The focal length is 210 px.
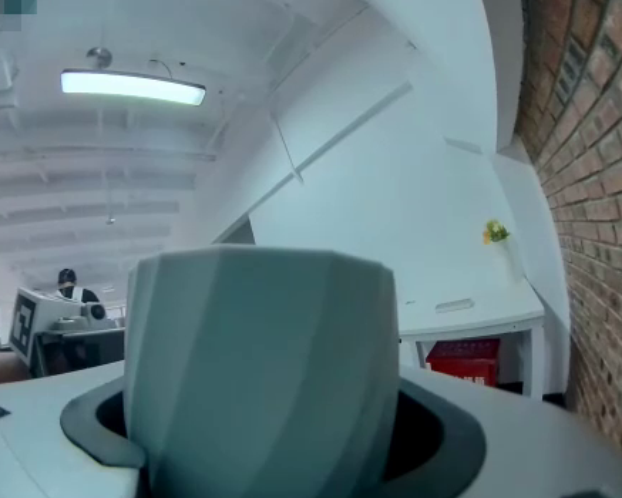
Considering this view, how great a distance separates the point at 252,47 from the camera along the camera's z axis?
4.937 feet

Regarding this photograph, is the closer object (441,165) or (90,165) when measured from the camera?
(441,165)

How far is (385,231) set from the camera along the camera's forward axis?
61.92 inches

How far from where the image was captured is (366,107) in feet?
4.683

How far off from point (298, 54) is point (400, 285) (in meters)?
2.236

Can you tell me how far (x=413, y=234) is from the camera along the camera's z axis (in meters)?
1.440

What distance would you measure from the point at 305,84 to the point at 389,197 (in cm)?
130.8

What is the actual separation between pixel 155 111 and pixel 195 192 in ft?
6.688

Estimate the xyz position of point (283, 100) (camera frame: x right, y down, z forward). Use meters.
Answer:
(-0.223, -1.523, 1.926)

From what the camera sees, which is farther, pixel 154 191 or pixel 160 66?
pixel 154 191

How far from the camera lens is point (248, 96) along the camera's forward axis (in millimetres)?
2042

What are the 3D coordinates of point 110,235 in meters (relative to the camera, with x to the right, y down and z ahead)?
(-4.520, -0.308, 3.573)

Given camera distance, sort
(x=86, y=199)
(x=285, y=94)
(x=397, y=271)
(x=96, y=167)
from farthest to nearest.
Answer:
(x=86, y=199) > (x=96, y=167) > (x=285, y=94) > (x=397, y=271)

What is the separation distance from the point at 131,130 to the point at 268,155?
6.277 ft

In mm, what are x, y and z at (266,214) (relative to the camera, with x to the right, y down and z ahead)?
(-512, -413, 2464)

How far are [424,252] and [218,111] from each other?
9.194ft

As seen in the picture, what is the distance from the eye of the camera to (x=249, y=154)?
243.5cm

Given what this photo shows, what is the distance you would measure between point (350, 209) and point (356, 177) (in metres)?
0.262

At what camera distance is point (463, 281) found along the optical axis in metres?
1.254

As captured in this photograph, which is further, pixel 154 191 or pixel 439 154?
pixel 154 191

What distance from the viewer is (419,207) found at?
1389mm

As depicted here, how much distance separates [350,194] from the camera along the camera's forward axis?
5.617ft

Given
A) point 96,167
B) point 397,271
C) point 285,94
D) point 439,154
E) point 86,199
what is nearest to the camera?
point 439,154
